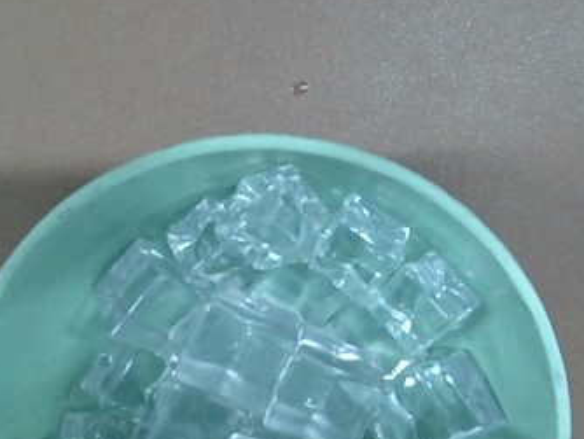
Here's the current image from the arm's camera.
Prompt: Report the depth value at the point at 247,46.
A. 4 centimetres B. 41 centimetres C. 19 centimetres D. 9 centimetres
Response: C. 19 centimetres

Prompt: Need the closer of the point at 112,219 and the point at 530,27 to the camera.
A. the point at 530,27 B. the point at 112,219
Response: B. the point at 112,219

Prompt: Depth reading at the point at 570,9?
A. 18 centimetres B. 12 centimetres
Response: A. 18 centimetres

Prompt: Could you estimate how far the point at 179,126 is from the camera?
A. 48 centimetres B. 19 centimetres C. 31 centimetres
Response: B. 19 centimetres

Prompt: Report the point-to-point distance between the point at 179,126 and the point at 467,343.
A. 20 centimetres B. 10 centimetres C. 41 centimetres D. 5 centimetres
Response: B. 10 centimetres

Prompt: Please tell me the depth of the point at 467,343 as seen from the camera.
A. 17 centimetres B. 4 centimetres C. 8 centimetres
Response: A. 17 centimetres

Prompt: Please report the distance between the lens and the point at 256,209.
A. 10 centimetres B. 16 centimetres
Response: B. 16 centimetres

